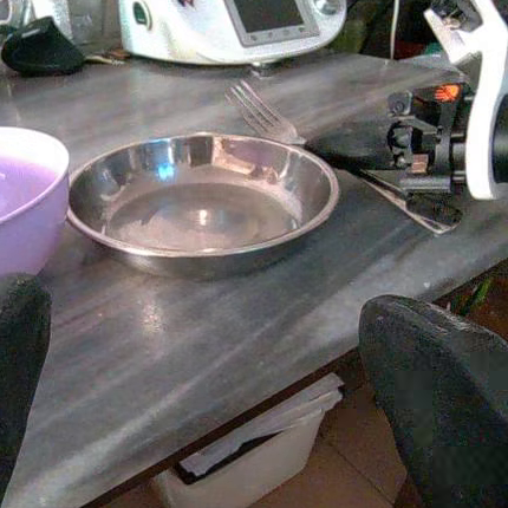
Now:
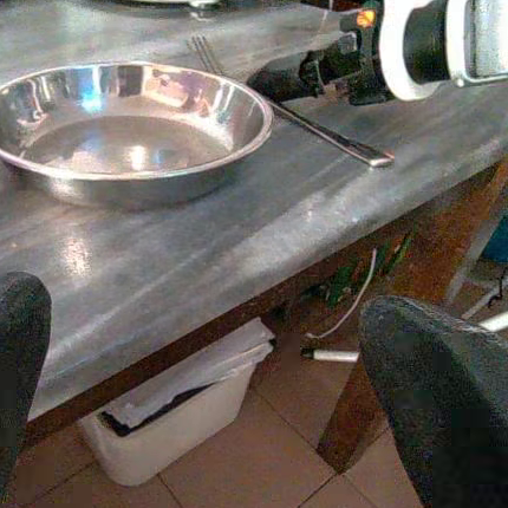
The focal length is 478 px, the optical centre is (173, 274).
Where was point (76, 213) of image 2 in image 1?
[154, 282]
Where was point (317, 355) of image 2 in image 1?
hidden
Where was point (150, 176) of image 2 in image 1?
[223, 252]
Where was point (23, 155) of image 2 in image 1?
[105, 229]
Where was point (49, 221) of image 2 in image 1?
[130, 290]
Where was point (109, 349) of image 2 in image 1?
[190, 418]
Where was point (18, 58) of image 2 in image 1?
[95, 128]
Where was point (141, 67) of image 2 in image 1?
[210, 138]
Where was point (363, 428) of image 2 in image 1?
hidden
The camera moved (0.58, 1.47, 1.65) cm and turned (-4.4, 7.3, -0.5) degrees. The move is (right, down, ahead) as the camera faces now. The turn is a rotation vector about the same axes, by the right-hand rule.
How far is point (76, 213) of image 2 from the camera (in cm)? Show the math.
Same point in image 1: (154, 282)
Lens distortion: small
Without the rotation = (154, 282) rotated by (4.4, -7.3, 0.5) degrees = (92, 245)
Shift in y = 245 - 213 = 32 px
Pixels from centre = 245 - 274 = -29 px
Depth = (focal length · move down - pixels from centre · move ahead) / shift = (478 · 1.47 - (-29) · 1.65) / 32 = (702.66 - (-47.85)) / 32 = 750.51 / 32 = 23.5 cm
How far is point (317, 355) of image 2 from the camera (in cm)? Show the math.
Same point in image 1: hidden, so can't triangulate
Estimated depth ≈ 106.1 cm
